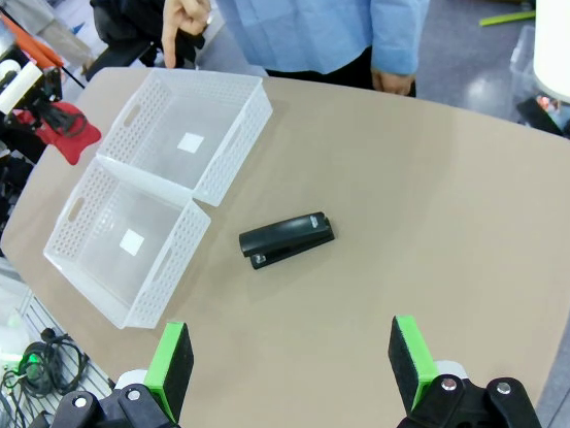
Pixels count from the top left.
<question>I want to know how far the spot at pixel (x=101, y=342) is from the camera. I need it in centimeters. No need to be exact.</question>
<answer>about 56 cm</answer>
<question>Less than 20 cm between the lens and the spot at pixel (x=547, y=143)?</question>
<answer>nope</answer>
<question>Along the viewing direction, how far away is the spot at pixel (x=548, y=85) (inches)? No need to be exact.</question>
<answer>about 18 in</answer>
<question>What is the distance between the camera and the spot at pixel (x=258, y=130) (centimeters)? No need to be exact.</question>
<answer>about 60 cm</answer>
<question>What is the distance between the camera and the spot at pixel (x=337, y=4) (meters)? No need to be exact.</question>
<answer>about 0.55 m</answer>
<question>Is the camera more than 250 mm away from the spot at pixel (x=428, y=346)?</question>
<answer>yep</answer>
